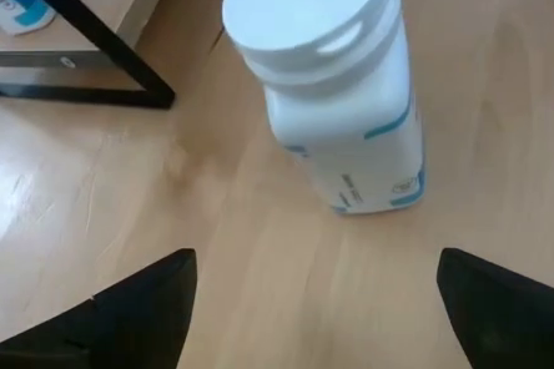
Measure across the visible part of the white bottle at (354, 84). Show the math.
Actual size ≈ 3.5 cm
Opposite edges: (266, 98), (409, 76)
Size in pixels = √((409 - 266)² + (98 - 76)²) = 145 px
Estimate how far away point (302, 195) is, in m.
0.165
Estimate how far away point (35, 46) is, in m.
0.204
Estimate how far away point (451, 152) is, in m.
0.148
